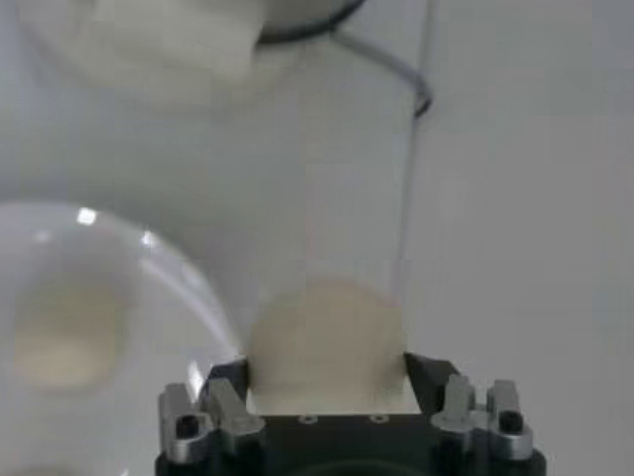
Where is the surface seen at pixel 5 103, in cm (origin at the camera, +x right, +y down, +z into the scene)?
(-23.6, -10.2, 37.0)

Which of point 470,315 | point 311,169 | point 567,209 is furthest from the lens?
point 567,209

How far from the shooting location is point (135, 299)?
394 mm

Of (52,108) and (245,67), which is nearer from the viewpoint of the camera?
(245,67)

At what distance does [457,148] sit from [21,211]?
0.460m

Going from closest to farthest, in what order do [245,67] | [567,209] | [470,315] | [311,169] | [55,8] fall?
1. [245,67]
2. [55,8]
3. [311,169]
4. [470,315]
5. [567,209]

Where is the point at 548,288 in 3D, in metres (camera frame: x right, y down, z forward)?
(0.307, 0.068, 0.653)

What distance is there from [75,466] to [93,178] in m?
0.225

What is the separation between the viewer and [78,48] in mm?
396

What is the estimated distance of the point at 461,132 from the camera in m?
0.599

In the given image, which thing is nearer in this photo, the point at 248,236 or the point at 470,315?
the point at 248,236

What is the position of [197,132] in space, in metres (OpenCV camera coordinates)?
(-0.107, -0.094, 0.442)

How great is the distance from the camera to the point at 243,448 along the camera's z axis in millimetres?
147

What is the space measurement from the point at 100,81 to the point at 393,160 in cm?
30.2

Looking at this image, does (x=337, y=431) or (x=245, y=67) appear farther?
(x=245, y=67)

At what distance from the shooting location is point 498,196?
0.620 meters

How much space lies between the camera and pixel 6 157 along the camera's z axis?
1.203 ft

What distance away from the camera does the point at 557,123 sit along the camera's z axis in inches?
26.76

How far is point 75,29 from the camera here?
0.394 metres

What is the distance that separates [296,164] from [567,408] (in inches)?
19.48

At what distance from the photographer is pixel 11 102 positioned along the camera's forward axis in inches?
14.66

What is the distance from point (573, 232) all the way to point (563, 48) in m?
0.260

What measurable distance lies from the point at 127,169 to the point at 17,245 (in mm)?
104
